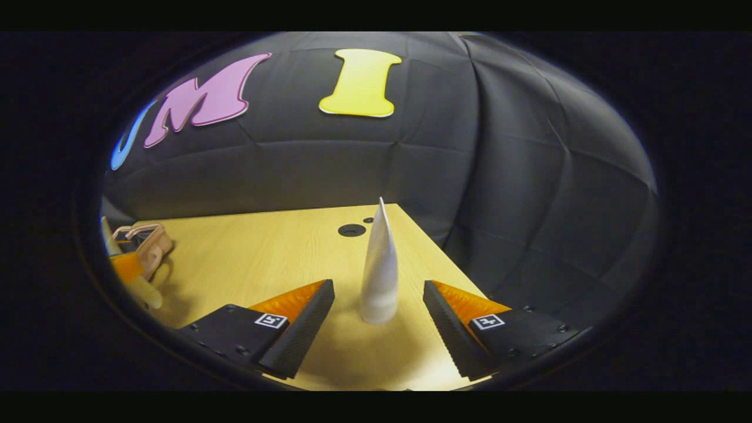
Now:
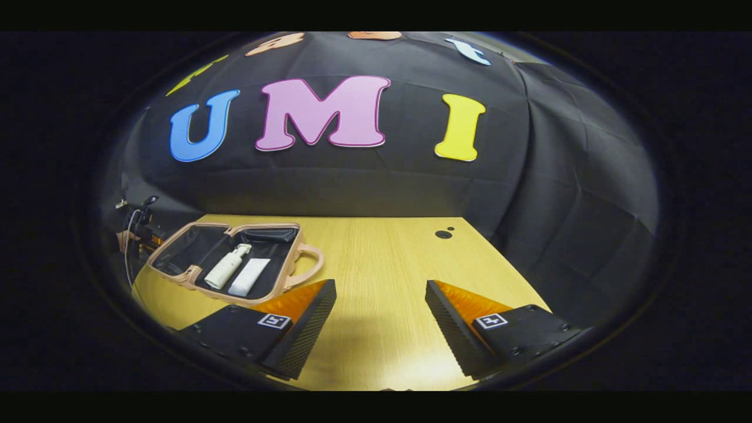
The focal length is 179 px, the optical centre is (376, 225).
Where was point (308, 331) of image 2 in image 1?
on the gripper
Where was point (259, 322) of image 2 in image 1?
on the gripper
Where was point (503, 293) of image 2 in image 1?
hidden
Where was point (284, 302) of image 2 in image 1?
on the gripper
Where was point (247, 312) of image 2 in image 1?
on the gripper
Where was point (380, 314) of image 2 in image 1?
out of view
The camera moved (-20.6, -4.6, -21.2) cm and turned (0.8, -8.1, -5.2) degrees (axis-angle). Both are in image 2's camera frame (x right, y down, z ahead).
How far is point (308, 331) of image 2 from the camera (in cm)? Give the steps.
Match in image 1: it moves with the camera, so can't triangulate
Depth by eye ≈ 7.8 cm
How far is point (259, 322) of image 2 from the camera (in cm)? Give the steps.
Match in image 1: it moves with the camera, so can't triangulate
Depth by eye ≈ 6.0 cm
